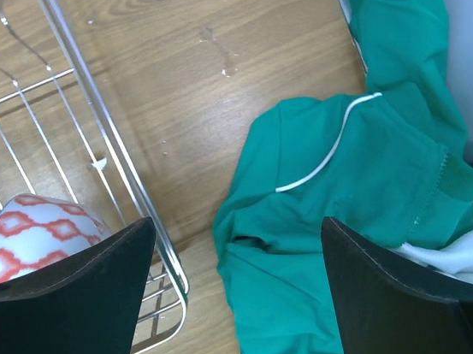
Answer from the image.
(1) If the gripper moves 8.6 centimetres in the direction it points, is it still short of the dish rack seen at x=47, y=137, or not?
Solution: Yes.
(2) Would the gripper still be short of the green cloth seen at x=397, y=181 after advancing 17 centimetres in the direction it points?
Solution: No.
(3) Is the green cloth seen at x=397, y=181 left or right of the gripper, and by how much in cm? Just the number. Count left as positive.
Solution: -13.2
(4) Figure out whether the dish rack seen at x=47, y=137 lies left or right of the hand.
Solution: left
